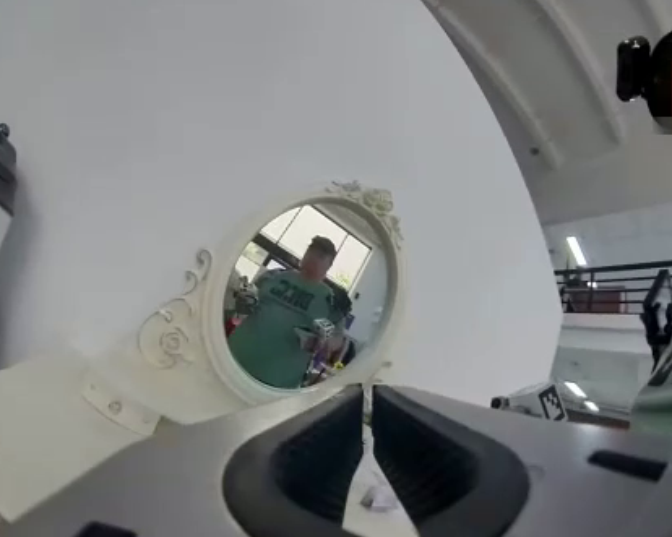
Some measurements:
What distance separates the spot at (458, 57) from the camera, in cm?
It's about 110.1 centimeters away.
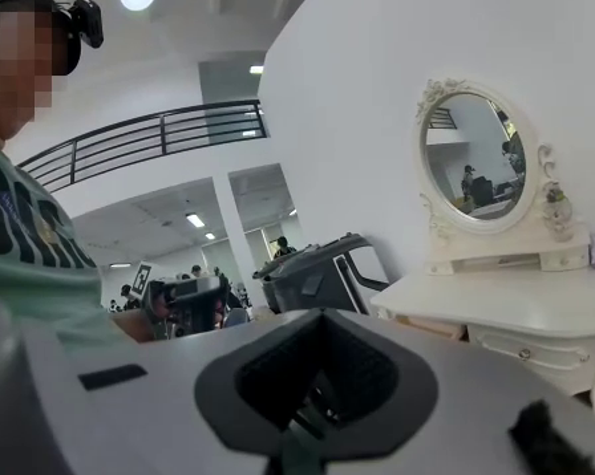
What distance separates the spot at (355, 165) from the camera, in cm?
It's about 134.5 centimeters away.
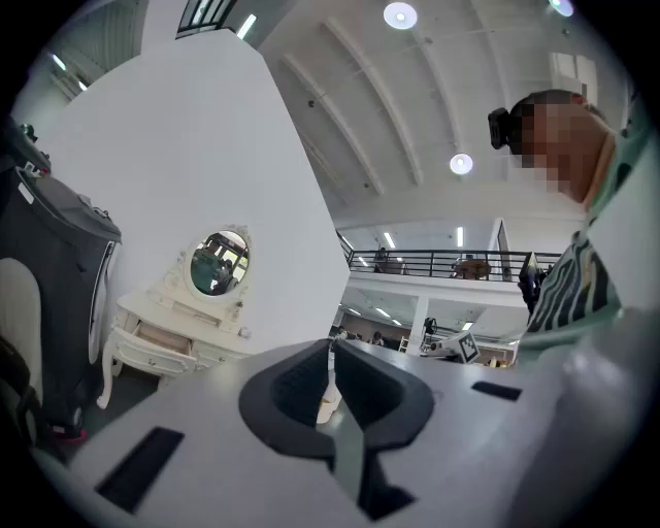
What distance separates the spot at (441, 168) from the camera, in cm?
It's about 362.0 centimeters away.
